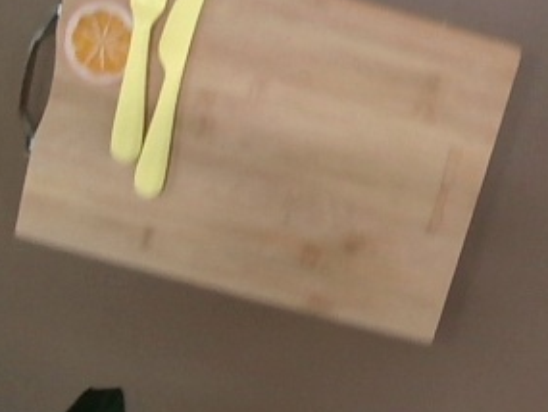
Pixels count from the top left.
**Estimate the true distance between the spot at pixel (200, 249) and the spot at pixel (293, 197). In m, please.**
0.081

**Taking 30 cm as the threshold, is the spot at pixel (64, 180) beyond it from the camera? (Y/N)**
Y

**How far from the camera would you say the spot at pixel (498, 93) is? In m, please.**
0.526

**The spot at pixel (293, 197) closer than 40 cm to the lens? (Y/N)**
N

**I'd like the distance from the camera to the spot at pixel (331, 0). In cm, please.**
52.5

